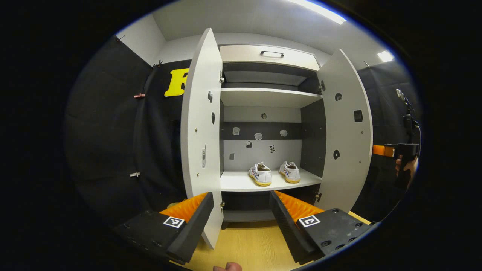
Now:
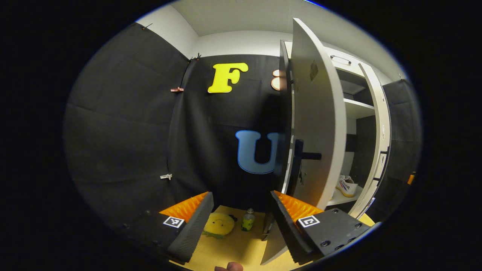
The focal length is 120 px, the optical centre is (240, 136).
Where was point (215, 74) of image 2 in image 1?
[171, 79]
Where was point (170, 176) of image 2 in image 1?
[138, 174]
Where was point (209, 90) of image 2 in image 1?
[165, 94]
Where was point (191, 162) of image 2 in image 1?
[154, 160]
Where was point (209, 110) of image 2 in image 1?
[166, 113]
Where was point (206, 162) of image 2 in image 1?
[166, 159]
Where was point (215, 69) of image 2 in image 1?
[172, 74]
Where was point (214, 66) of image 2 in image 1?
[171, 72]
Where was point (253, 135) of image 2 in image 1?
hidden
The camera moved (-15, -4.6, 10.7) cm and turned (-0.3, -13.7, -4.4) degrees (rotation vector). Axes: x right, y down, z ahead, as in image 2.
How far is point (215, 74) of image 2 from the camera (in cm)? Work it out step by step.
Match in image 1: (171, 79)
Lens distortion: too large to triangulate
Depth ≈ 83.6 cm
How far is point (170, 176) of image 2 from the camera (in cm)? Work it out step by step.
Match in image 1: (138, 174)
Lens distortion: too large to triangulate
Depth ≈ 73.7 cm
